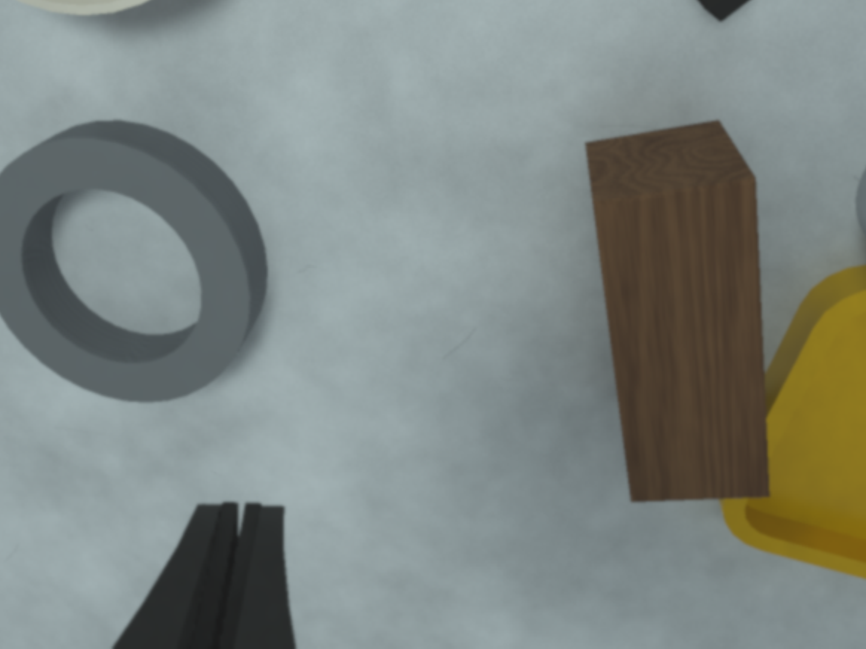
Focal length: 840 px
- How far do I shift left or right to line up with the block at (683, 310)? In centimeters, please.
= right: 11.5
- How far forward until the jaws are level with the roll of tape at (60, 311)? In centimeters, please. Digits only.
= 23.6
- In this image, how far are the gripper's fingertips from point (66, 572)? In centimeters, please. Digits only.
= 38.4
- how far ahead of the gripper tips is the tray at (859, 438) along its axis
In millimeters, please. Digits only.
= 182
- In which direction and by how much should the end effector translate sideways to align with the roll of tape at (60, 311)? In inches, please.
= left: 4.0
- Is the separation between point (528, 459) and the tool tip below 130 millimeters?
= no
